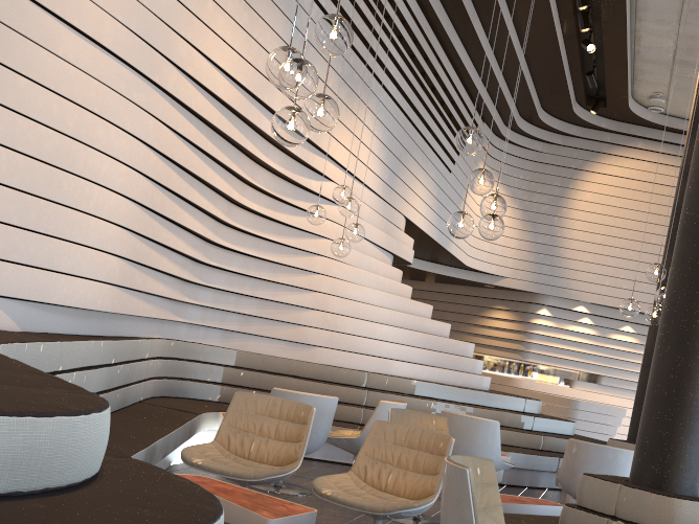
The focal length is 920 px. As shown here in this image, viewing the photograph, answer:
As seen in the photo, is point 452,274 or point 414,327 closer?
point 414,327

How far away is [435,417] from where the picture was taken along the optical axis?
6.84m

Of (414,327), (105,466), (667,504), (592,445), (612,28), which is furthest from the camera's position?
(612,28)

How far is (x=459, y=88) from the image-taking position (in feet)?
45.3

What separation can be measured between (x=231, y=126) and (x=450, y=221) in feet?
7.30

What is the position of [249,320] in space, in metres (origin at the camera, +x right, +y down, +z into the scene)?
(-0.97, 0.57, 9.05)

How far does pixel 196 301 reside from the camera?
27.6 ft

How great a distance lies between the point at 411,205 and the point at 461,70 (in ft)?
8.12

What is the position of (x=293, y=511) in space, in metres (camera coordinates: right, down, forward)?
(-0.26, 1.13, 4.11)

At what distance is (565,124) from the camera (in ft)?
55.2

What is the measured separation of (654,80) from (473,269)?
14.3 feet

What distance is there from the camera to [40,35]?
15.9 ft

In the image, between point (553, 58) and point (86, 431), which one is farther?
point (553, 58)

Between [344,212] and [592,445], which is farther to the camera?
[344,212]

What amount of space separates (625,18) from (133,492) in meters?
11.6

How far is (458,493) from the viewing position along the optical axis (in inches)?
146

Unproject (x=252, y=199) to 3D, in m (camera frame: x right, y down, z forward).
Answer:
(-0.84, -0.53, 8.22)

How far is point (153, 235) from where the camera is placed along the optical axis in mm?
6490

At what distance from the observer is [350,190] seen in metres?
7.78

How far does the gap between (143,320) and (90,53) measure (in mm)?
2766

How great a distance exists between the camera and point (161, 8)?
588 centimetres

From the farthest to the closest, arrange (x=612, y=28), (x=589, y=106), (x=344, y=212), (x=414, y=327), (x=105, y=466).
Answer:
1. (x=589, y=106)
2. (x=612, y=28)
3. (x=414, y=327)
4. (x=344, y=212)
5. (x=105, y=466)

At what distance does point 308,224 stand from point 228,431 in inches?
151
